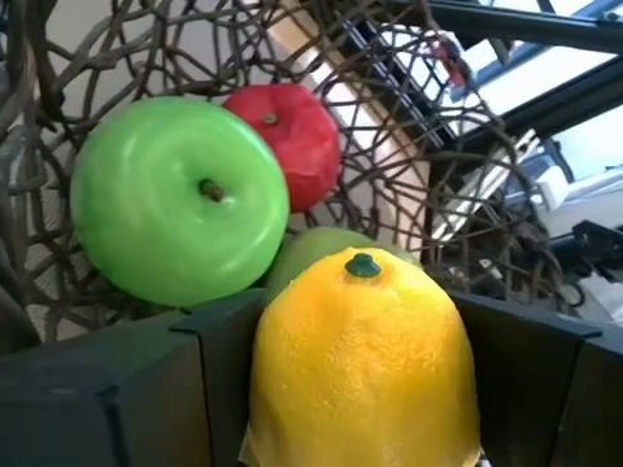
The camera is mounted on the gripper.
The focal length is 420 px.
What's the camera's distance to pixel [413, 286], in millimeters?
Approx. 84 millimeters
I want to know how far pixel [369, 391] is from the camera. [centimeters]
Approx. 7.3 centimeters
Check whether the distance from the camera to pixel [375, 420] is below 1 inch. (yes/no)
No
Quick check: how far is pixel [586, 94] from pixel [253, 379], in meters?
Approx. 0.485 meters
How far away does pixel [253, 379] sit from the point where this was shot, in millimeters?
Approx. 84 millimeters
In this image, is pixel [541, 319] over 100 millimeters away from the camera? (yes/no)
No
